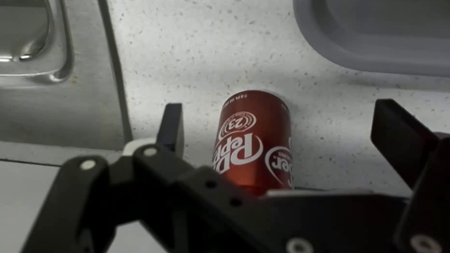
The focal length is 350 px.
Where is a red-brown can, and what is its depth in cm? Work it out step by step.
Location: (254, 137)
Edge pixels: (215, 142), (290, 142)
Size in the image = 290 - 215 = 75 px
True size: about 5.3 cm
Depth = focal length * true size / size in the image = 350 * 5.3 / 75 = 24.7 cm
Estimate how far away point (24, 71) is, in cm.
31.0
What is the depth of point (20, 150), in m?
0.37
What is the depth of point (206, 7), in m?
0.25
